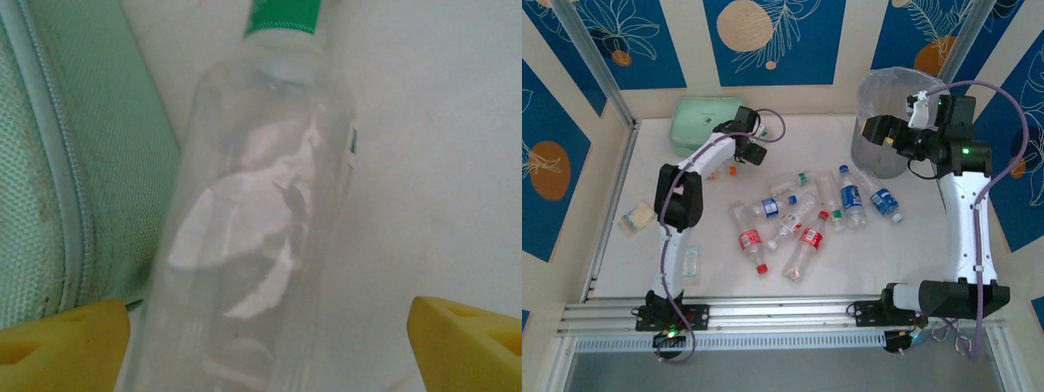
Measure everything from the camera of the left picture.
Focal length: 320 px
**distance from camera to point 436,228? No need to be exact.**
0.14 m

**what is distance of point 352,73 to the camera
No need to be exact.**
0.15 m

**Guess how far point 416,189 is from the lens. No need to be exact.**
0.14 m

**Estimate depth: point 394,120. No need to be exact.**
0.15 m

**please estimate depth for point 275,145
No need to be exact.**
0.10 m

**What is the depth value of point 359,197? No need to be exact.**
0.15 m

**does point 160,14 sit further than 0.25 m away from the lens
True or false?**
False

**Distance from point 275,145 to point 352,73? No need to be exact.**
0.08 m

